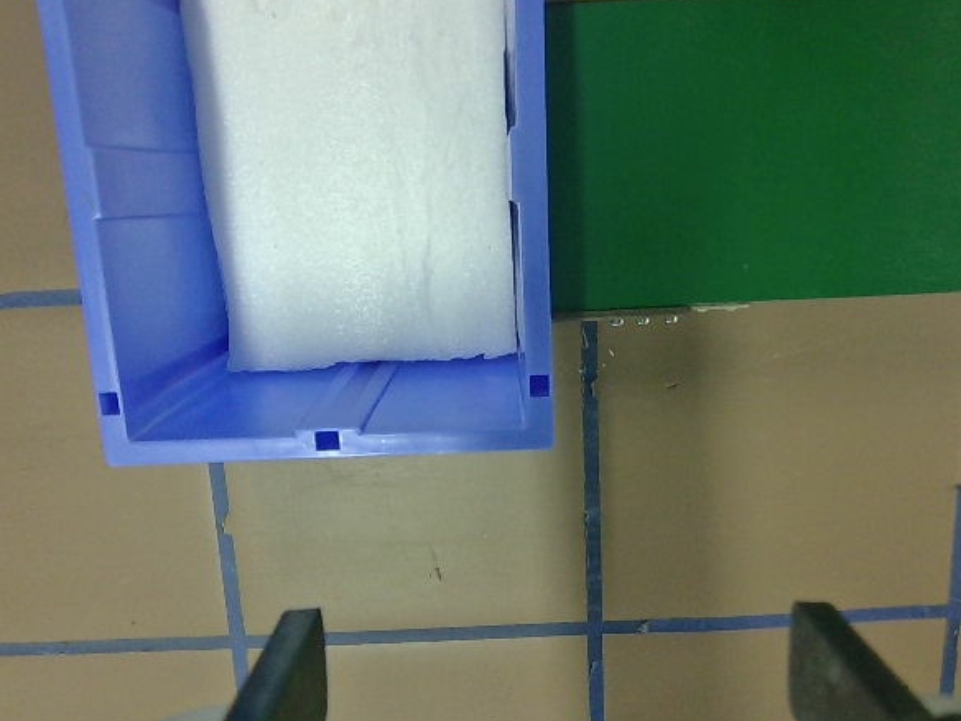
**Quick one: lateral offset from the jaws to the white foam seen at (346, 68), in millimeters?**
92 mm to the left

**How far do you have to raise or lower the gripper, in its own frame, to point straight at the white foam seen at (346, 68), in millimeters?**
179 mm up

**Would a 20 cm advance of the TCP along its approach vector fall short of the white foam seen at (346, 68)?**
Yes

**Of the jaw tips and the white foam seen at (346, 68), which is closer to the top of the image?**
The white foam seen at (346, 68)

